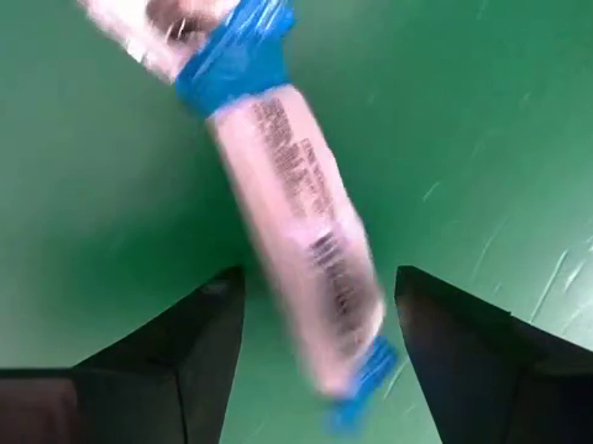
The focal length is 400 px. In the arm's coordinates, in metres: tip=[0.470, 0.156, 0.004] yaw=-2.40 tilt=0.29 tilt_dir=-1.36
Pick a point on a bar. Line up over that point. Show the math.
Bar: pixel (294, 216)
Spot straight below the gripper: (331, 287)
Offset right in the picture ~ -0.012 m
Offset up in the picture ~ 0.021 m
Picture right, in the arm's axes = (cos(yaw), sin(yaw)) = (cos(-2.40), sin(-2.40)) = (-0.737, -0.675)
Picture up, in the arm's axes = (-sin(yaw), cos(yaw)) = (0.675, -0.737)
Move = offset right * picture right + offset up * picture up = -0.012 * (-0.737, -0.675) + 0.021 * (0.675, -0.737) = (0.023, -0.007) m
Goal = tip + move = (0.470, 0.156) + (0.023, -0.007) = (0.493, 0.149) m
Length of the move = sqrt(0.023**2 + (-0.007)**2) = 0.024 m
Lined up already (within 0.02 m)? 0.024 >= 0.02, so no
